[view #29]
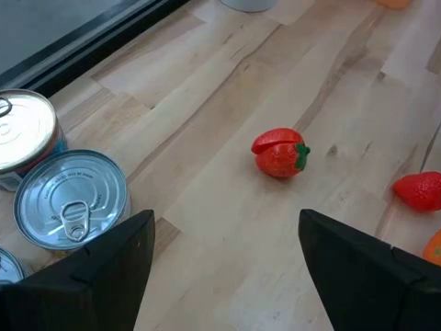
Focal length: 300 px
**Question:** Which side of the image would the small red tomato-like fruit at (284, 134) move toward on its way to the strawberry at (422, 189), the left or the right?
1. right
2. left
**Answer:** 1.

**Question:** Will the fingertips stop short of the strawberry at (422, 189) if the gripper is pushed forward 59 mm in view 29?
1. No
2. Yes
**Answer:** 2.

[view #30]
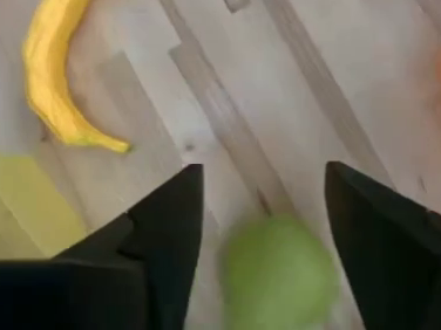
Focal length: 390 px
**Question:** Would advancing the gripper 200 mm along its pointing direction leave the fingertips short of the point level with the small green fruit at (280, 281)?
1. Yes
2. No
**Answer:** 2.

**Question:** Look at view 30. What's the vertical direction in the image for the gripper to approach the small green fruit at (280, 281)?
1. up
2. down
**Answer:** 2.

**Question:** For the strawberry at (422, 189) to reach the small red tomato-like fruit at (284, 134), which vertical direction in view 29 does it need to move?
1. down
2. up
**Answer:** 2.

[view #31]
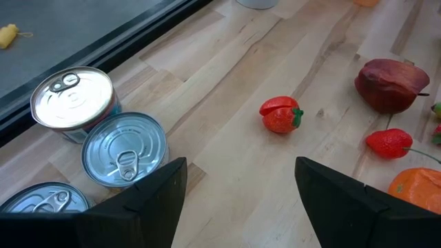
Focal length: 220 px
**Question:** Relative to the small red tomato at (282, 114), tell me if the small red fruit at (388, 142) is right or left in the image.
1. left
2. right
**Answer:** 2.

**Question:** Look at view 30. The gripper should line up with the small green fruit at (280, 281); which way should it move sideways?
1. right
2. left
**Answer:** 1.

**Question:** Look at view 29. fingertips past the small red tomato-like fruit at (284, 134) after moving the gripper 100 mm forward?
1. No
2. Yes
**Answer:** 1.

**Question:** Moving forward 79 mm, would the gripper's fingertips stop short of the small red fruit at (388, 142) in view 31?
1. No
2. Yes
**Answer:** 2.

